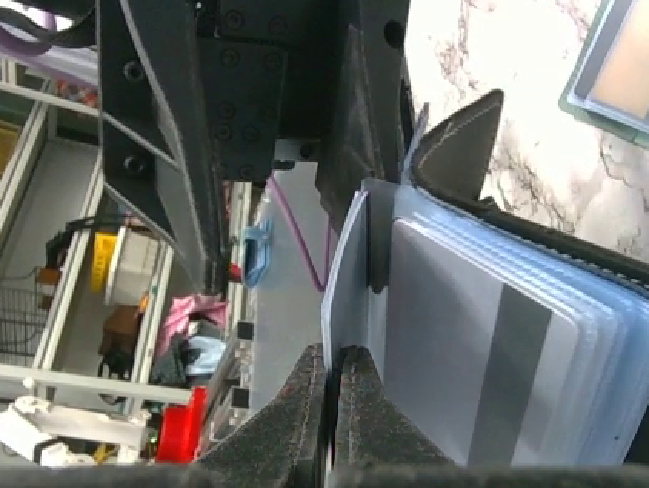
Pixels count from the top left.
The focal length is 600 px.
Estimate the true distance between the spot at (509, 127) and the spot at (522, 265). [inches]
9.9
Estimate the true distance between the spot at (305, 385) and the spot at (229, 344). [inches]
35.9
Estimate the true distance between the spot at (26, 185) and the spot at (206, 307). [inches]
40.8
